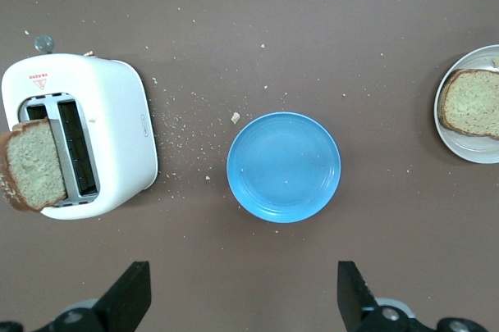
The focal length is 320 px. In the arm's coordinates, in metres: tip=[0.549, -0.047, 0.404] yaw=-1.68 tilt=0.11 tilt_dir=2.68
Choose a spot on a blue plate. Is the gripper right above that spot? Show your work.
Blue plate: pixel (283, 164)
Where the gripper would land: (268, 139)
Error right in the picture ≈ 0.026 m
Error up in the picture ≈ -0.046 m
Picture right, in the arm's axes = (cos(yaw), sin(yaw)) = (cos(-1.68), sin(-1.68)) = (-0.109, -0.994)
Picture up, in the arm's axes = (-sin(yaw), cos(yaw)) = (0.994, -0.109)
Move = error right × picture right + error up × picture up = 0.026 × (-0.109, -0.994) + (-0.046) × (0.994, -0.109) = (-0.049, -0.021) m
Target = tip + move = (0.549, -0.047) + (-0.049, -0.021) = (0.500, -0.068) m
Distance to move = √((-0.049)² + (-0.021)²) = 0.053 m
Lined up (within 0.02 m)? 0.053 ≥ 0.02, so no
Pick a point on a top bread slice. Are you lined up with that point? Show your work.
Top bread slice: pixel (31, 179)
Where the gripper would land: (268, 139)
Error right in the picture ≈ -0.274 m
Error up in the picture ≈ -0.011 m
Picture right, in the arm's axes = (cos(yaw), sin(yaw)) = (cos(-1.68), sin(-1.68)) = (-0.109, -0.994)
Picture up, in the arm's axes = (-sin(yaw), cos(yaw)) = (0.994, -0.109)
Move = error right × picture right + error up × picture up = -0.274 × (-0.109, -0.994) + (-0.011) × (0.994, -0.109) = (0.019, 0.274) m
Target = tip + move = (0.549, -0.047) + (0.019, 0.274) = (0.568, 0.227) m
Distance to move = √(0.019² + 0.274²) = 0.275 m
Lined up (within 0.02 m)? 0.275 ≥ 0.02, so no
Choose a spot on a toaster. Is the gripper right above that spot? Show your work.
Toaster: pixel (92, 99)
Where the gripper would land: (268, 139)
Error right in the picture ≈ -0.219 m
Error up in the picture ≈ 0.080 m
Picture right, in the arm's axes = (cos(yaw), sin(yaw)) = (cos(-1.68), sin(-1.68)) = (-0.109, -0.994)
Picture up, in the arm's axes = (-sin(yaw), cos(yaw)) = (0.994, -0.109)
Move = error right × picture right + error up × picture up = -0.219 × (-0.109, -0.994) + 0.080 × (0.994, -0.109) = (0.103, 0.209) m
Target = tip + move = (0.549, -0.047) + (0.103, 0.209) = (0.652, 0.162) m
Distance to move = √(0.103² + 0.209²) = 0.233 m
Lined up (within 0.02 m)? 0.233 ≥ 0.02, so no
